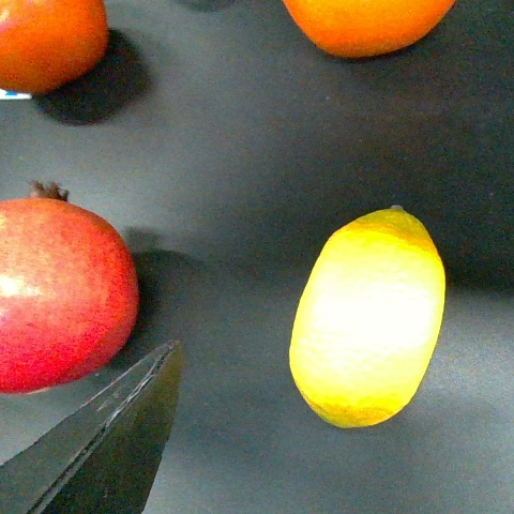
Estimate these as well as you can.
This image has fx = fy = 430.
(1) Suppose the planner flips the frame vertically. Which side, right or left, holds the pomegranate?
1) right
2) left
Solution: 2) left
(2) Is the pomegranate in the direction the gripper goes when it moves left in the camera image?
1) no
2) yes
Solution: 2) yes
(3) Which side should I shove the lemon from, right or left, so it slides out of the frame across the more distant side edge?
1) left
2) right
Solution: 2) right
